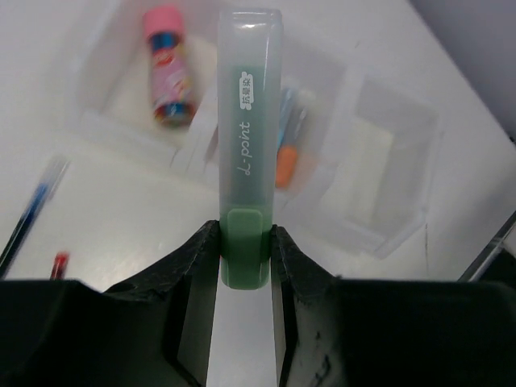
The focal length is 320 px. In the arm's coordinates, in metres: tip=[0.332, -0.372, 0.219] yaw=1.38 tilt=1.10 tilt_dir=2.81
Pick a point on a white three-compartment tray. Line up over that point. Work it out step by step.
White three-compartment tray: pixel (346, 89)
Spot straight below the gripper: (245, 231)
Error right in the image: about 0.130 m
Error up in the image: about 0.160 m
Image right, in the arm's axes = (cos(yaw), sin(yaw)) = (cos(1.38), sin(1.38)) = (0.190, 0.982)
Image up, in the arm's axes = (-sin(yaw), cos(yaw)) = (-0.982, 0.190)
Move = error right * image right + error up * image up = 0.130 * (0.190, 0.982) + 0.160 * (-0.982, 0.190) = (-0.132, 0.158) m
Target = tip + move = (0.332, -0.372) + (-0.132, 0.158) = (0.200, -0.214) m
Distance to move = sqrt((-0.132)^2 + 0.158^2) = 0.206 m
Lined up already (within 0.02 m)? 0.206 >= 0.02, so no
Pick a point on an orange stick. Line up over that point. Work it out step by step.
Orange stick: pixel (285, 166)
Spot straight below the gripper: (245, 231)
Error right in the image: about 0.087 m
Error up in the image: about 0.092 m
Image right, in the arm's axes = (cos(yaw), sin(yaw)) = (cos(1.38), sin(1.38)) = (0.190, 0.982)
Image up, in the arm's axes = (-sin(yaw), cos(yaw)) = (-0.982, 0.190)
Move = error right * image right + error up * image up = 0.087 * (0.190, 0.982) + 0.092 * (-0.982, 0.190) = (-0.074, 0.103) m
Target = tip + move = (0.332, -0.372) + (-0.074, 0.103) = (0.258, -0.269) m
Distance to move = sqrt((-0.074)^2 + 0.103^2) = 0.127 m
Lined up already (within 0.02 m)? 0.127 >= 0.02, so no
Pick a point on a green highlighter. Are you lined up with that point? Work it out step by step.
Green highlighter: pixel (248, 121)
Spot straight below the gripper: (245, 231)
Error right in the image: about -0.009 m
Error up in the image: about 0.037 m
Image right, in the arm's axes = (cos(yaw), sin(yaw)) = (cos(1.38), sin(1.38)) = (0.190, 0.982)
Image up, in the arm's axes = (-sin(yaw), cos(yaw)) = (-0.982, 0.190)
Move = error right * image right + error up * image up = -0.009 * (0.190, 0.982) + 0.037 * (-0.982, 0.190) = (-0.038, -0.002) m
Target = tip + move = (0.332, -0.372) + (-0.038, -0.002) = (0.294, -0.374) m
Distance to move = sqrt((-0.038)^2 + (-0.002)^2) = 0.038 m
Lined up (within 0.02 m)? 0.038 >= 0.02, so no
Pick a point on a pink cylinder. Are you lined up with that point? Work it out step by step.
Pink cylinder: pixel (170, 68)
Spot straight below the gripper: (245, 231)
Error right in the image: about -0.045 m
Error up in the image: about 0.174 m
Image right, in the arm's axes = (cos(yaw), sin(yaw)) = (cos(1.38), sin(1.38)) = (0.190, 0.982)
Image up, in the arm's axes = (-sin(yaw), cos(yaw)) = (-0.982, 0.190)
Move = error right * image right + error up * image up = -0.045 * (0.190, 0.982) + 0.174 * (-0.982, 0.190) = (-0.179, -0.011) m
Target = tip + move = (0.332, -0.372) + (-0.179, -0.011) = (0.153, -0.383) m
Distance to move = sqrt((-0.179)^2 + (-0.011)^2) = 0.179 m
Lined up (within 0.02 m)? 0.179 >= 0.02, so no
